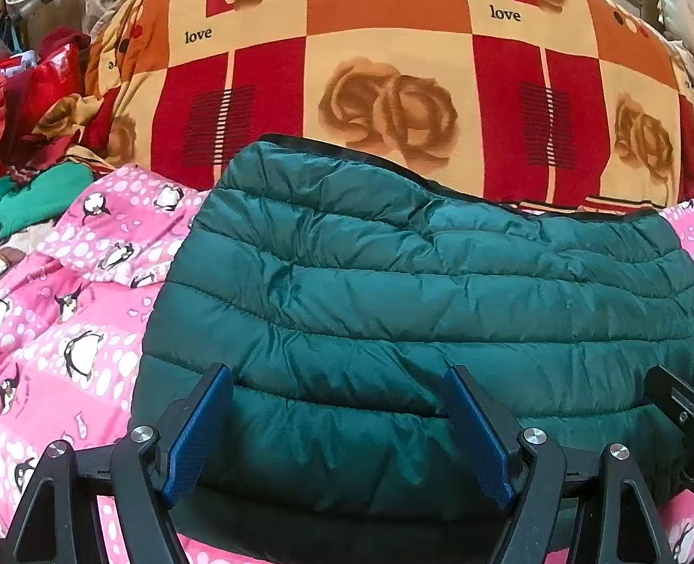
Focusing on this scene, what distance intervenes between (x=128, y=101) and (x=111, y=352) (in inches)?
19.84

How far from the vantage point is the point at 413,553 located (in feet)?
0.306

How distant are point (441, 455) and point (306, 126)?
1.501 feet

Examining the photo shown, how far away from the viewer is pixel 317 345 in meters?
0.146

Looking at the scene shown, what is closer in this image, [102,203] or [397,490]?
[397,490]

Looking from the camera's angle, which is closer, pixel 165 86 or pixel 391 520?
pixel 391 520

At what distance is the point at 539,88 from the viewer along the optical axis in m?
0.396

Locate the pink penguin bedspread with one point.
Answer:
(51, 333)

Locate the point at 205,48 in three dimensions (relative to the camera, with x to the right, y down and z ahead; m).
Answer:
(-0.244, -0.415, 0.428)

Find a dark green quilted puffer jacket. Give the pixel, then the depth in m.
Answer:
(421, 312), 0.155 m

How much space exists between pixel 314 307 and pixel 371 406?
0.058m

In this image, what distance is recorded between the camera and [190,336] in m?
0.138

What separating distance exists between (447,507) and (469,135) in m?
0.470

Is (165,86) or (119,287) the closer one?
(119,287)

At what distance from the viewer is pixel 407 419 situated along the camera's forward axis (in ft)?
0.398

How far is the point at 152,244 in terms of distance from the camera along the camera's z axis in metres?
0.347

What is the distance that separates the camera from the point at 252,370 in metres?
0.132

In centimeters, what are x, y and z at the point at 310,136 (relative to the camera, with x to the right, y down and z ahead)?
(-5.2, -21.3, 44.6)

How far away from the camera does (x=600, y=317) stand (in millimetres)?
145
